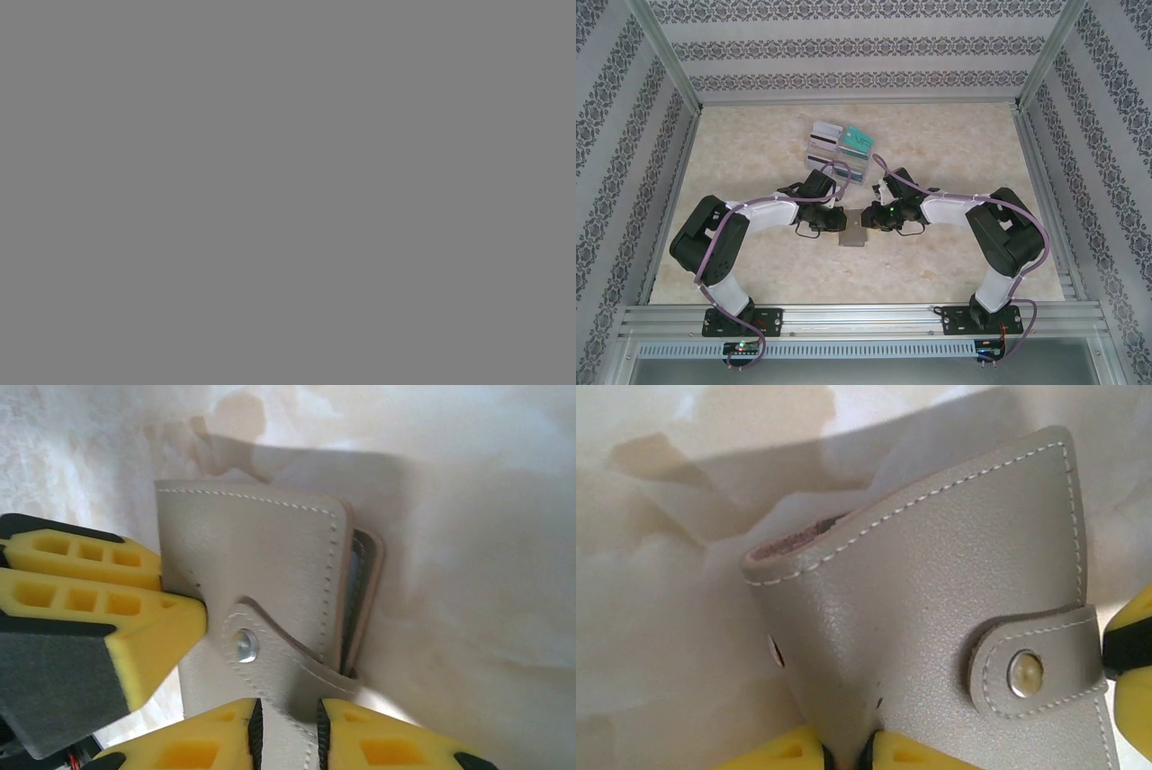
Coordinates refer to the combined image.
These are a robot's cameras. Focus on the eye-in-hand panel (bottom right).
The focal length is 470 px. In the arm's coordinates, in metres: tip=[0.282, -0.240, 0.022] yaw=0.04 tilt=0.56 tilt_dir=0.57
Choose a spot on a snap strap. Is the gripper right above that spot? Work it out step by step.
Snap strap: at (1034, 673)
Where the gripper would land: (851, 754)
Error right in the picture ~ 0.039 m
Error up in the picture ~ 0.014 m
Picture right, in the arm's axes = (cos(yaw), sin(yaw)) = (cos(0.04), sin(0.04)) = (0.999, 0.040)
Picture up, in the arm's axes = (-sin(yaw), cos(yaw)) = (-0.040, 0.999)
Move = error right * picture right + error up * picture up = 0.039 * (0.999, 0.040) + 0.014 * (-0.040, 0.999) = (0.038, 0.016) m
Target = tip + move = (0.282, -0.240) + (0.038, 0.016) = (0.320, -0.224) m
Length of the move = sqrt(0.038**2 + 0.016**2) = 0.041 m
Lined up (within 0.02 m)? 0.041 >= 0.02, so no
